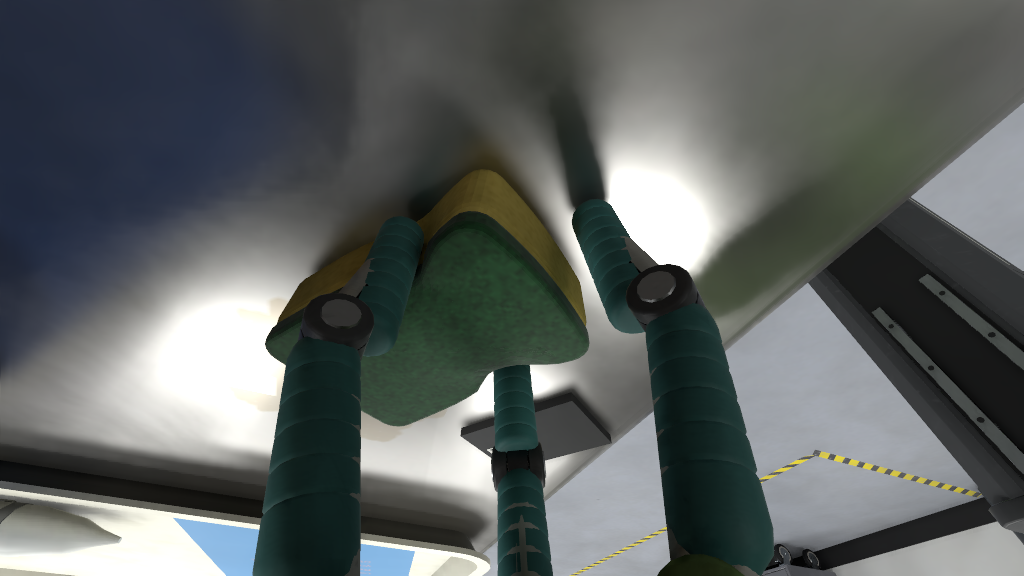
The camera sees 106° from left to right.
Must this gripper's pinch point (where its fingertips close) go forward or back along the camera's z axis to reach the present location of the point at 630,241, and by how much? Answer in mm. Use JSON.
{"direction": "back", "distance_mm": 27}

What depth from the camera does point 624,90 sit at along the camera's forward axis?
0.347 ft

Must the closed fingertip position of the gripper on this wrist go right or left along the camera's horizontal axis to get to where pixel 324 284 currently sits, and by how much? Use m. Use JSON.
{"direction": "left", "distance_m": 0.060}

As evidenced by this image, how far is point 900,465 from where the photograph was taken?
213.3 centimetres

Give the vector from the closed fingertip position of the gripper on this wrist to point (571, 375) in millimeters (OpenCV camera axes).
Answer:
(32, 42, 60)

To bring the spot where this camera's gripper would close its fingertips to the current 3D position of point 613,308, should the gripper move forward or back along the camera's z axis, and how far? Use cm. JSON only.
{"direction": "back", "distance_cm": 4.1}

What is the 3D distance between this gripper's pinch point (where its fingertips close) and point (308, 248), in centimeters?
7.4

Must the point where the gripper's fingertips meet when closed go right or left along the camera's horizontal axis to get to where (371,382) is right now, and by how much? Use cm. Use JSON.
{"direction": "left", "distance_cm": 4.8}

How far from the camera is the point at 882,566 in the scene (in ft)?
8.931

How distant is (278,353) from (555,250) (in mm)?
98

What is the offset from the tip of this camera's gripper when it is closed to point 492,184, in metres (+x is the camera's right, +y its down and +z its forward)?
(-0.003, -0.030, -0.017)

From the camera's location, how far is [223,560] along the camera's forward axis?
404mm

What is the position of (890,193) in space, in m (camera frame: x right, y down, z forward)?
(0.119, -0.030, 0.124)

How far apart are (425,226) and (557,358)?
0.063 meters

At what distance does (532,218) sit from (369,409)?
98mm

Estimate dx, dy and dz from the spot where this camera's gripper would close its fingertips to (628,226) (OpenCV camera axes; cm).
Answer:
(4.3, -2.1, 0.4)

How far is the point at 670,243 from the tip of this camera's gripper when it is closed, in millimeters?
61

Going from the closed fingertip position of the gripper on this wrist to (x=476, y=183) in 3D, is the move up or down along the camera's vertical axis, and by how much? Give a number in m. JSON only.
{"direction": "up", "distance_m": 0.030}

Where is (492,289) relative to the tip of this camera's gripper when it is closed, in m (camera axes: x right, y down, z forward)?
(-0.003, 0.000, -0.019)

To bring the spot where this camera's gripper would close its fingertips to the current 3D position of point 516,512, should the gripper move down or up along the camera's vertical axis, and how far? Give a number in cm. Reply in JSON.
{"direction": "down", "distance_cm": 6.1}
